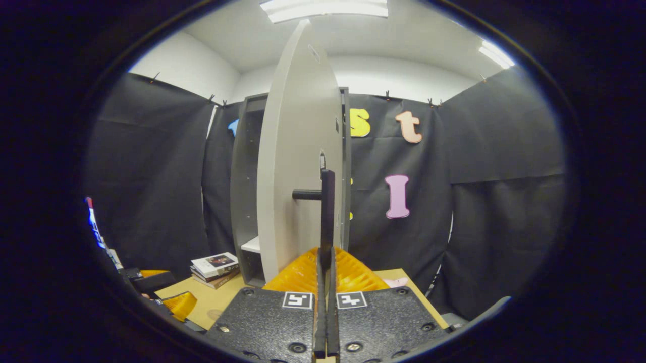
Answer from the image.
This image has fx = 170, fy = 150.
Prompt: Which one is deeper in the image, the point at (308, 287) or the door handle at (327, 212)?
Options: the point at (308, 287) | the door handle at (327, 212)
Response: the door handle at (327, 212)

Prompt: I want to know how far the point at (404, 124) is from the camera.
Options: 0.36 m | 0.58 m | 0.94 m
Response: 0.94 m

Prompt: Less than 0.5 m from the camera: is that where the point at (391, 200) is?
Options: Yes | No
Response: No

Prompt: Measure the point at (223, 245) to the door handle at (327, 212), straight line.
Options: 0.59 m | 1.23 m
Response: 1.23 m

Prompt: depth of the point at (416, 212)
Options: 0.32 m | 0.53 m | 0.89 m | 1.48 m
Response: 0.89 m

